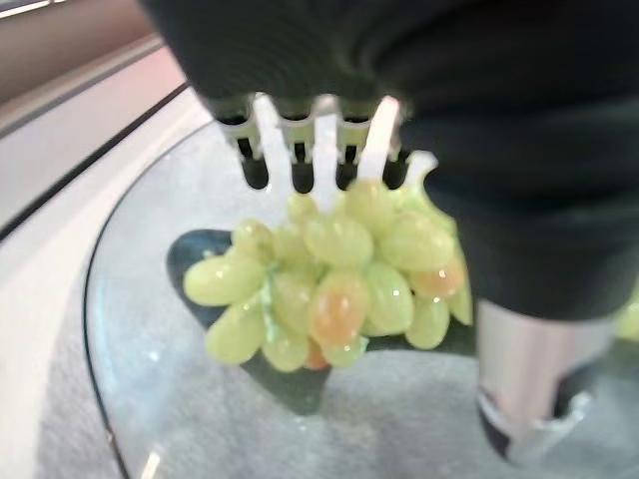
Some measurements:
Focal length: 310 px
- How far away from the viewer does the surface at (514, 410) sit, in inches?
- The camera is 3.1 inches from the surface at (514, 410).
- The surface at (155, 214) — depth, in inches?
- It's 11.1 inches away.
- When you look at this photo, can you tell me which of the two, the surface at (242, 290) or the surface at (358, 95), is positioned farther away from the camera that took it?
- Farther: the surface at (242, 290)
